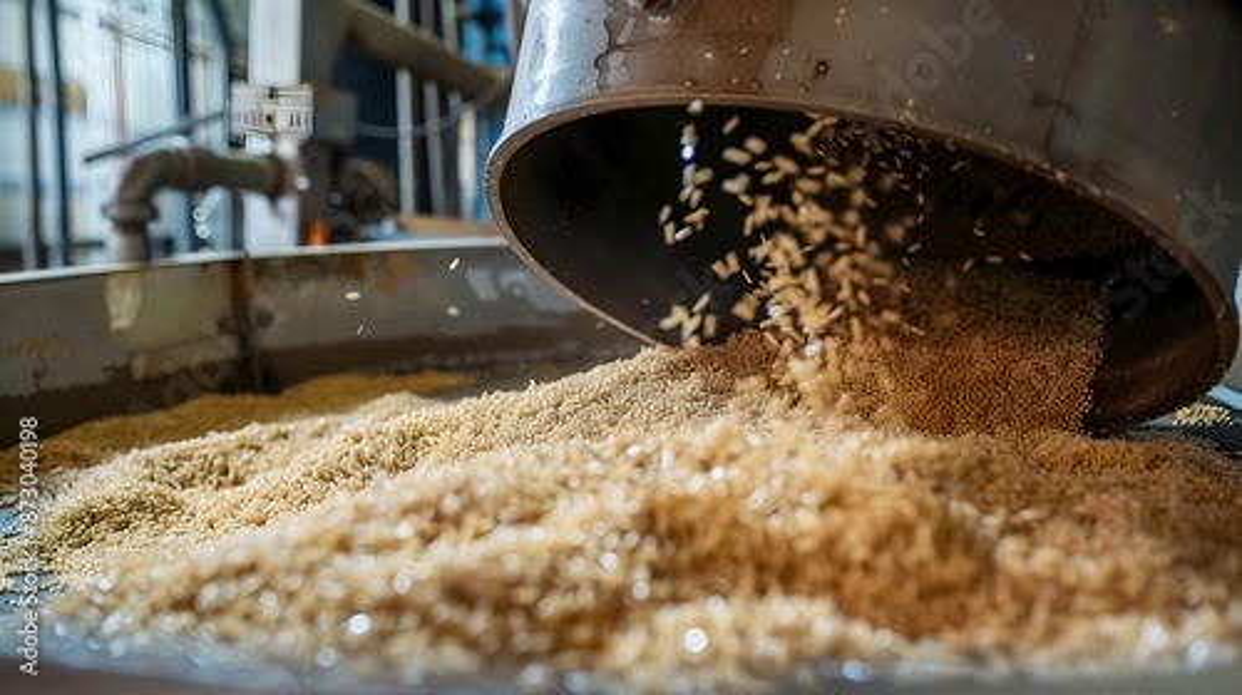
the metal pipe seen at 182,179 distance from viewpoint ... 2.40 metres.
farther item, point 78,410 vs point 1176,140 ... Point 78,410.
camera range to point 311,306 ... 2.17 metres.
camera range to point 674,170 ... 1.80 metres.
